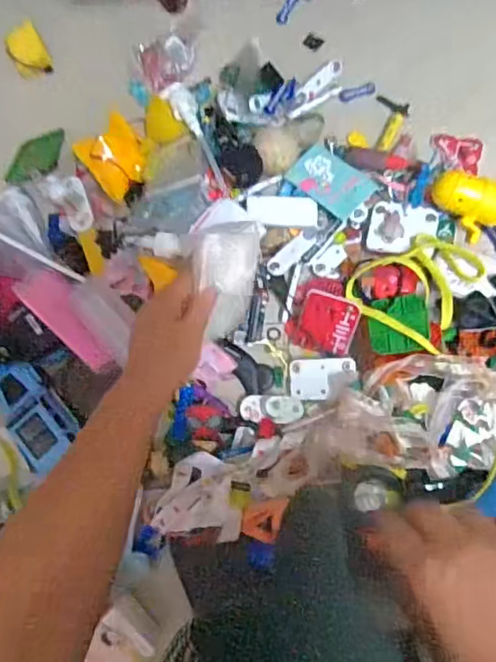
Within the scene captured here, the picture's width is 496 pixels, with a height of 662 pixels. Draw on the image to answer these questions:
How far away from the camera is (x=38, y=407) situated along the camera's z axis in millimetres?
622

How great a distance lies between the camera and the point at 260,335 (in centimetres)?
65.8

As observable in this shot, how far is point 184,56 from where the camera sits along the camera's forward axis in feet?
2.283

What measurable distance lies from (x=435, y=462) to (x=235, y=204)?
35.7cm

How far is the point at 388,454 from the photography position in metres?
0.595

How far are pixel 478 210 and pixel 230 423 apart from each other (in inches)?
14.17

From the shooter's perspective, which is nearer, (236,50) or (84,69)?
(236,50)

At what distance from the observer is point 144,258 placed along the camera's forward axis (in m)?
0.664

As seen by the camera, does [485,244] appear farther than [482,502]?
Yes

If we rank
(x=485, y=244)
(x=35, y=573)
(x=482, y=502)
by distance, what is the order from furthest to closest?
(x=485, y=244), (x=482, y=502), (x=35, y=573)

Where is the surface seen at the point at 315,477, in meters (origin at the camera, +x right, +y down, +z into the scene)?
(0.073, 0.160, 0.611)

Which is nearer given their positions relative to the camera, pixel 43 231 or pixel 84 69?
pixel 43 231

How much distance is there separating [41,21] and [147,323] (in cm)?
76.4

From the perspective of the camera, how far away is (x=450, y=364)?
1.886 ft

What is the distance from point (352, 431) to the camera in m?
0.590

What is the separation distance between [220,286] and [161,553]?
340 mm

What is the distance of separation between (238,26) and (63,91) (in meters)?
0.441

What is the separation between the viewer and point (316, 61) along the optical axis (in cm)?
71.4

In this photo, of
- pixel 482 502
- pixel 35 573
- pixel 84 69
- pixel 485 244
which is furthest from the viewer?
pixel 84 69

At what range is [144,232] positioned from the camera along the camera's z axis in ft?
2.155

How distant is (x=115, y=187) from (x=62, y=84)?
0.442 metres

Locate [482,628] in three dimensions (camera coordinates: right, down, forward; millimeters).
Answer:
(110, 139, 265)

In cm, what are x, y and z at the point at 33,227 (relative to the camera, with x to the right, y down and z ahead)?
(-27.2, -13.1, 69.9)
